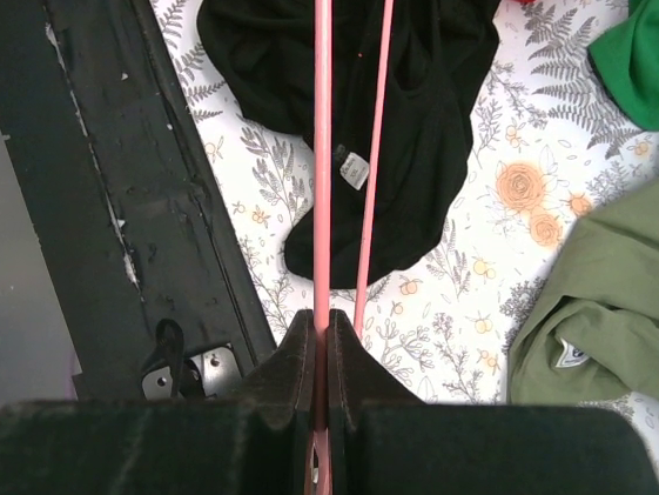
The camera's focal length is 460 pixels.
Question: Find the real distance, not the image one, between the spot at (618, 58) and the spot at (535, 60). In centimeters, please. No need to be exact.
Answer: 7 cm

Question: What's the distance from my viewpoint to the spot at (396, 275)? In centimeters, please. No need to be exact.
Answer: 37 cm

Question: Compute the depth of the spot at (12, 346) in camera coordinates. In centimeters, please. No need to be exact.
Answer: 32 cm

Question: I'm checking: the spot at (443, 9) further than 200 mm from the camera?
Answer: Yes

